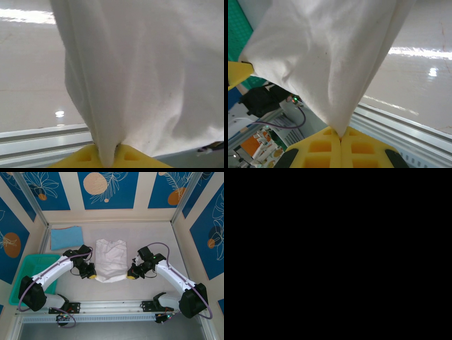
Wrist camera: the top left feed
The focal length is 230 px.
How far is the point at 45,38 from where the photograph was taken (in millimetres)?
178

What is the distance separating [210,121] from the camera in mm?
222

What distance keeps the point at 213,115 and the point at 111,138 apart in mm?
169

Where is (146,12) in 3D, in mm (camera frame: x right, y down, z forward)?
(27, -57, 178)

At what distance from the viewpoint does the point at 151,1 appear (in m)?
0.178

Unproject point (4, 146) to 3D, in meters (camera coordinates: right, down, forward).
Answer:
(-0.113, 0.065, 0.240)

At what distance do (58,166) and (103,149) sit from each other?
0.017 m

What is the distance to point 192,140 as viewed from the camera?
0.215 metres

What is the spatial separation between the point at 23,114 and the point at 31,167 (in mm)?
101

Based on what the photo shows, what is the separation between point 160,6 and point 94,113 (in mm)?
132

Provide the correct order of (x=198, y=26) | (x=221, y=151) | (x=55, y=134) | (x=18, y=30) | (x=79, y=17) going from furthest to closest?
(x=221, y=151) > (x=55, y=134) > (x=198, y=26) > (x=18, y=30) > (x=79, y=17)

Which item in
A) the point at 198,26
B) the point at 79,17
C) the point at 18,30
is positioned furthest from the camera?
the point at 198,26

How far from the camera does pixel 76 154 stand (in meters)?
0.083

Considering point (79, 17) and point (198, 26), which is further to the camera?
point (198, 26)

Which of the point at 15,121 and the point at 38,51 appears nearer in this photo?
the point at 38,51

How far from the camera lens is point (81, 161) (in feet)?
0.253

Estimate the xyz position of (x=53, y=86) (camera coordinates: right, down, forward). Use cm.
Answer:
(-5.5, 0.2, 21.5)

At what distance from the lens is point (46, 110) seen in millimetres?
233

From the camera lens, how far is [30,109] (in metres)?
0.223

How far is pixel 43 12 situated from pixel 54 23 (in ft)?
0.039

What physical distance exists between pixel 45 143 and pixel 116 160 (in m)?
0.210

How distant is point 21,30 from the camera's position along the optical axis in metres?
0.164
